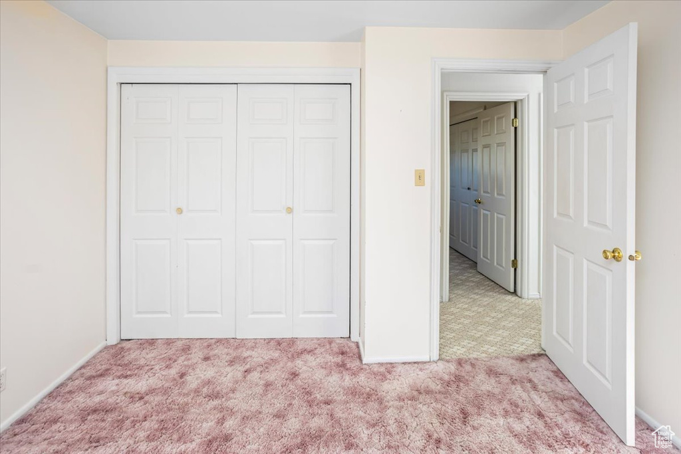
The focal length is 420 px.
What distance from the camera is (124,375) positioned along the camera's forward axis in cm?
257

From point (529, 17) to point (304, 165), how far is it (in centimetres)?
173

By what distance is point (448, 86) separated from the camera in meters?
3.92

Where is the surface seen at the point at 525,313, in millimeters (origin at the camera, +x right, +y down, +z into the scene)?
(1663, 776, 3744)

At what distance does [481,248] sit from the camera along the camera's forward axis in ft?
16.6

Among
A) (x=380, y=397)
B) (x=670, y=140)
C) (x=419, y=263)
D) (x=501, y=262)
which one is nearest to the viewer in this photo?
(x=670, y=140)

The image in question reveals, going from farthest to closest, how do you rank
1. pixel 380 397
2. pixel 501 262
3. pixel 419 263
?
pixel 501 262
pixel 419 263
pixel 380 397

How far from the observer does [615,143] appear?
1.94m

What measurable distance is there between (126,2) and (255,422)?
93.3 inches

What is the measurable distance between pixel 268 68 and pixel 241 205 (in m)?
1.01

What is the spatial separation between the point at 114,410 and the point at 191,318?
1.01 metres

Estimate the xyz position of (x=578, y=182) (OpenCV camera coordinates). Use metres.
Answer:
(1.30, -0.24, 2.28)

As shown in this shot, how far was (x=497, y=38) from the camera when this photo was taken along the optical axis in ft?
8.90

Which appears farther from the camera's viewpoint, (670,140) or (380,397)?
(380,397)

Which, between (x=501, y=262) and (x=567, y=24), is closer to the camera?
(x=567, y=24)

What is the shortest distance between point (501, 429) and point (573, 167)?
1439 millimetres

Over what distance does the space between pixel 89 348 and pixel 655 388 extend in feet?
10.9

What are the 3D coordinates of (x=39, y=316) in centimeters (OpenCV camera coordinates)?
(-166, 49, 229)

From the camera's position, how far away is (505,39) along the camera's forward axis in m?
2.72

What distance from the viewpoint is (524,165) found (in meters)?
4.12

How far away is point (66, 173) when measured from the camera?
252 centimetres

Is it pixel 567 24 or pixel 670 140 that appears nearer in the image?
pixel 670 140

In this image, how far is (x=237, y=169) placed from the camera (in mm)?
3086
